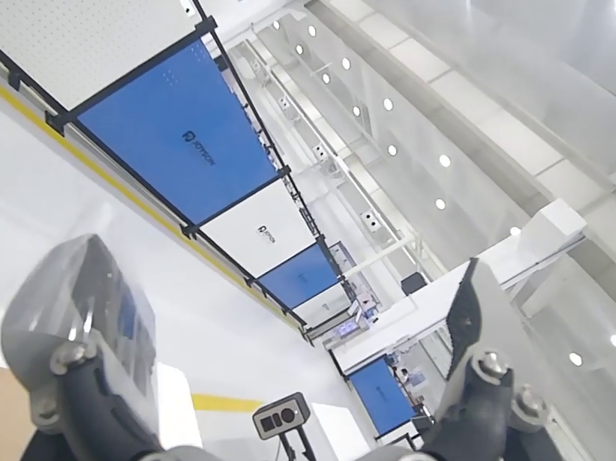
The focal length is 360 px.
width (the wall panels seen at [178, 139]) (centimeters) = 94.5
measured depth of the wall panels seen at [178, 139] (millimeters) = 2572
